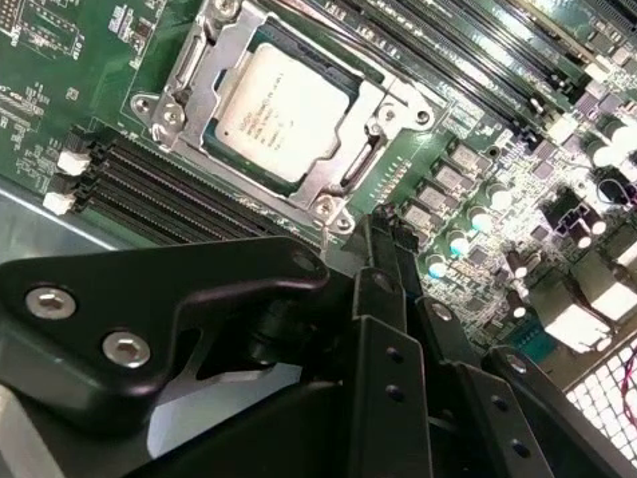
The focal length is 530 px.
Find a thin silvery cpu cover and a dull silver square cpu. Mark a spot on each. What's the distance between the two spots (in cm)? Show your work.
Thin silvery cpu cover: at (196, 64), depth: about 19.2 cm
Dull silver square cpu: at (279, 101), depth: about 19.6 cm
Offset across the image: about 3.2 cm
Depth offset = 19.6 - 19.2 = 0.4 cm
Distance = sqrt(offset across the image^2 + depth offset^2) = sqrt(3.2^2 + 0.4^2) = 3.2 cm
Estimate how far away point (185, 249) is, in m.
0.098
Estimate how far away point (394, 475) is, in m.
0.069
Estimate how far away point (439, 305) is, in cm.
13.1
